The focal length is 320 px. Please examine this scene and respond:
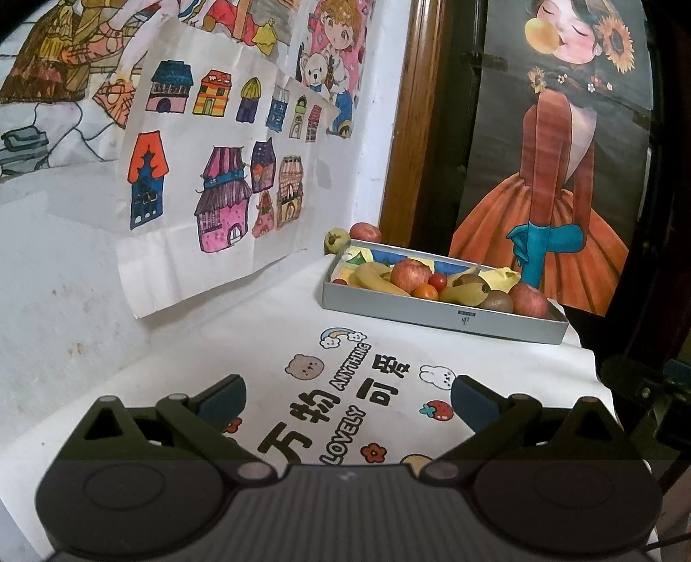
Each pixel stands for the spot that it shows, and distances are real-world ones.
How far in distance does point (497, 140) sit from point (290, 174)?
657 millimetres

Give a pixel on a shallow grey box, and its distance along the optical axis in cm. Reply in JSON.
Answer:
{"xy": [441, 314], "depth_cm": 38.8}

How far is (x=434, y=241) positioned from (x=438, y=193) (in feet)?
0.48

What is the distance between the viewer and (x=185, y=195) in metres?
0.26

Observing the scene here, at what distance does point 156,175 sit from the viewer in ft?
0.72

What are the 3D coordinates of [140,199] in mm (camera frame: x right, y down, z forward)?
(-170, -83, 212)

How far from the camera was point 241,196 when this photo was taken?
32.7 cm

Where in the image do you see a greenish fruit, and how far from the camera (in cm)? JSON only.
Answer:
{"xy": [335, 239], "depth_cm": 61.1}

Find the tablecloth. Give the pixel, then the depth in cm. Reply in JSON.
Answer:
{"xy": [346, 398], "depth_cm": 26.1}

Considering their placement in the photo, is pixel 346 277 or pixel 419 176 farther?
pixel 419 176

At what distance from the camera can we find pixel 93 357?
198mm

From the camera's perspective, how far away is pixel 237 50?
0.23 meters

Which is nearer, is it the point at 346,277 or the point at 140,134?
the point at 140,134

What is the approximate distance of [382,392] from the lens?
10.87 inches

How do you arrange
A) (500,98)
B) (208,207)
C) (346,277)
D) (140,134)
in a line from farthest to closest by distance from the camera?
1. (500,98)
2. (346,277)
3. (208,207)
4. (140,134)

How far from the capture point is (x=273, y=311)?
38.0cm

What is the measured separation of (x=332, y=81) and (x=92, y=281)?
18.54 inches

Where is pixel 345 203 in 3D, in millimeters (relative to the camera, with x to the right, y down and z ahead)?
(-6, -211, 677)

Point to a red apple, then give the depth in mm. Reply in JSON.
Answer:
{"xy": [366, 232], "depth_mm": 665}

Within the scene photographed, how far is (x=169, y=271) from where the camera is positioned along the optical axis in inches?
10.21

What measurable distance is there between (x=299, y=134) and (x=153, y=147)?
0.25m
